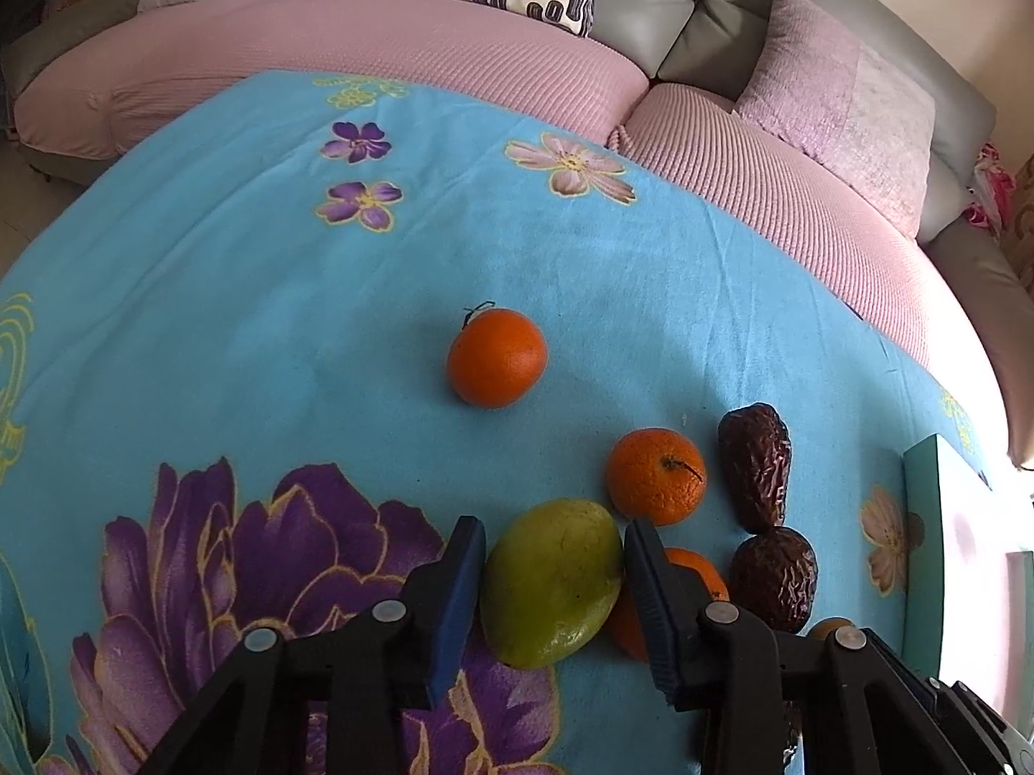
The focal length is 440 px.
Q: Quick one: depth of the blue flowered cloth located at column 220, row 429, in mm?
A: 116 millimetres
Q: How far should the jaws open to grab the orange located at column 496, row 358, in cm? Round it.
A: 3 centimetres
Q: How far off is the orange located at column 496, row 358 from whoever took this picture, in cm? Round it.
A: 14 centimetres
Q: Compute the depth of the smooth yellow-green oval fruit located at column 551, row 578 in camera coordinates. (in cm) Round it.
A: 11 centimetres
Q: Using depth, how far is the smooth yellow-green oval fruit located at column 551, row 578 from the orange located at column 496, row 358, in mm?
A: 71 millimetres
